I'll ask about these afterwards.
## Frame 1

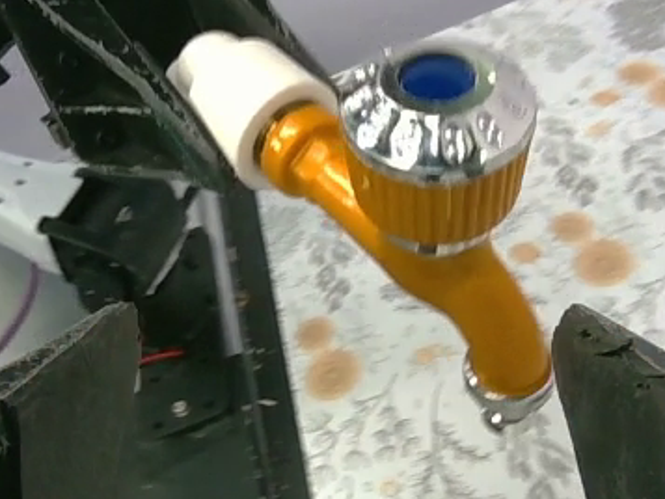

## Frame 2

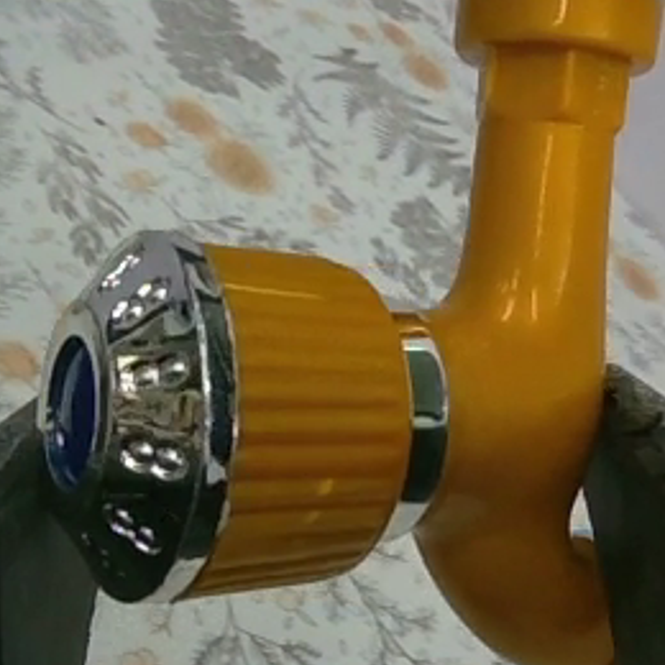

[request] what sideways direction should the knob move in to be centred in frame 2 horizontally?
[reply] right
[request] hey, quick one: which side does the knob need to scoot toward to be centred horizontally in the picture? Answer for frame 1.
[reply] left
